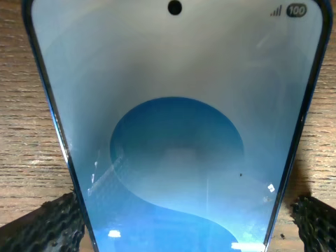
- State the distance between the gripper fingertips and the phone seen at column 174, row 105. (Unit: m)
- Roughly 0.049 m.
